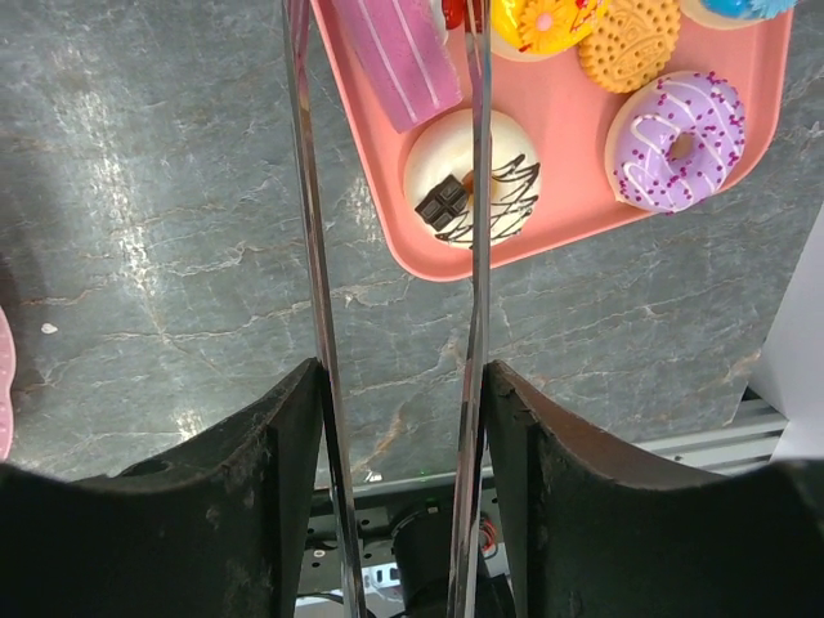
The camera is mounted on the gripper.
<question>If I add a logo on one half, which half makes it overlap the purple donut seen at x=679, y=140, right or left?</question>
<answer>right</answer>
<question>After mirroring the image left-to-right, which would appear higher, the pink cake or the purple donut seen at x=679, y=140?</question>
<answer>the pink cake</answer>
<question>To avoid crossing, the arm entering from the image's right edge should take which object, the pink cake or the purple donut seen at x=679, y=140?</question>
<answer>the purple donut</answer>
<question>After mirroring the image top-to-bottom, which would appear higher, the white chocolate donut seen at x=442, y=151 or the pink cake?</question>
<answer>the white chocolate donut</answer>
